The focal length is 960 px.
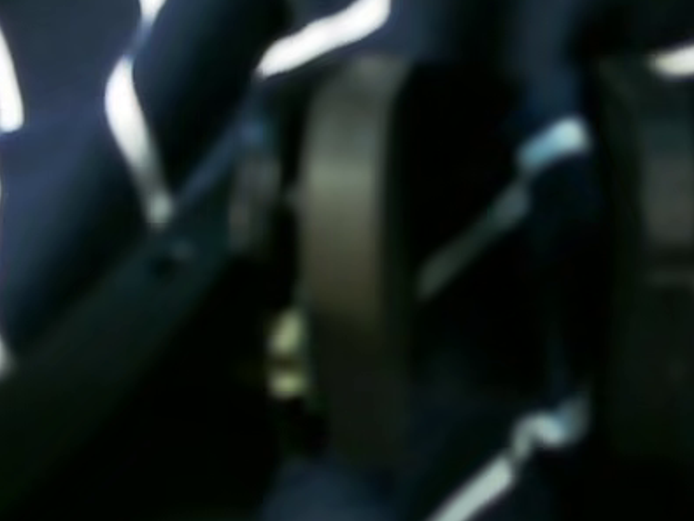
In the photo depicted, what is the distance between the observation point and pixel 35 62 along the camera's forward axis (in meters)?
0.136

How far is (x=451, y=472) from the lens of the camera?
0.350ft

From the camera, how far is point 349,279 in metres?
0.087

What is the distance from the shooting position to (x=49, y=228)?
0.420 ft

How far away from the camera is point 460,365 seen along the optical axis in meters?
0.106

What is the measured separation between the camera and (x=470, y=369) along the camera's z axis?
10.6 cm

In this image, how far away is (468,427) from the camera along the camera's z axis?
106 millimetres

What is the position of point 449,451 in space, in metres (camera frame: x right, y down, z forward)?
(0.012, 0.021, 0.106)

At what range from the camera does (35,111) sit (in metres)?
0.136

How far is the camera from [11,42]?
13.7cm
